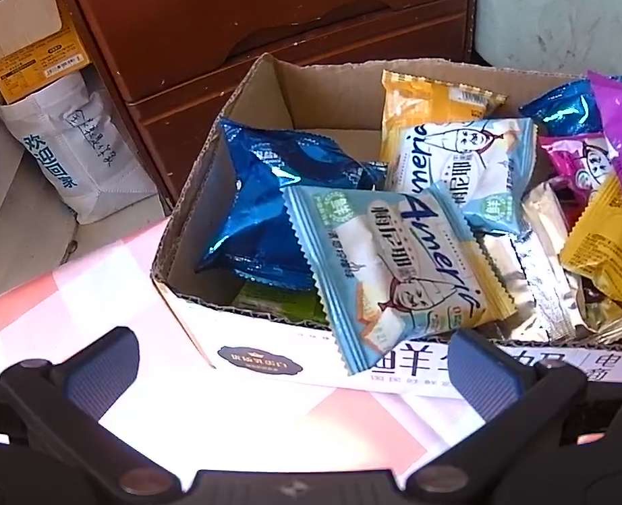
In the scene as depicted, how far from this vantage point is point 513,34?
520mm

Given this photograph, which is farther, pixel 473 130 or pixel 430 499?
pixel 473 130

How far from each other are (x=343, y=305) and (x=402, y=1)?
0.461 meters

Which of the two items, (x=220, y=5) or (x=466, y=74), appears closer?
(x=466, y=74)

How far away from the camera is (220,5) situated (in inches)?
17.04

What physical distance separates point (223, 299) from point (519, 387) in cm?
16.5

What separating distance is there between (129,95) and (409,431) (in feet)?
1.365

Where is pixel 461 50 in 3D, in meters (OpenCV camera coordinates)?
(0.201, -0.262, 0.602)

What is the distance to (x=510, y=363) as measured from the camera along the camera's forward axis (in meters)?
0.106

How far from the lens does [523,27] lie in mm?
497

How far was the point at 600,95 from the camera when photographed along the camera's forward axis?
20.2 centimetres

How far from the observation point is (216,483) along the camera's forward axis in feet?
0.198

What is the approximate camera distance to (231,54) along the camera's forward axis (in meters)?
0.486

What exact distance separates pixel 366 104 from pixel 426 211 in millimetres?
149

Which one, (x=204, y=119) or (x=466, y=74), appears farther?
(x=204, y=119)

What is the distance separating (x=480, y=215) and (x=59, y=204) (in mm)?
695

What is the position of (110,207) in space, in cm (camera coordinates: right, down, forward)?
(-30.8, -6.7, 73.1)

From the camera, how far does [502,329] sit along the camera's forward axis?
208 mm

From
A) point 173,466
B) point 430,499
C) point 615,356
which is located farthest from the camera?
point 173,466

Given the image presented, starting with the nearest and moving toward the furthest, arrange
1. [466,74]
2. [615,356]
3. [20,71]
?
[615,356] < [466,74] < [20,71]

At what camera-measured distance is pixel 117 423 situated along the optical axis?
248mm

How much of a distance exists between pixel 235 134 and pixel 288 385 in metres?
0.129

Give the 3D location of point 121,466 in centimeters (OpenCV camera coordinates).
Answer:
(-2.7, 3.1, 6.4)
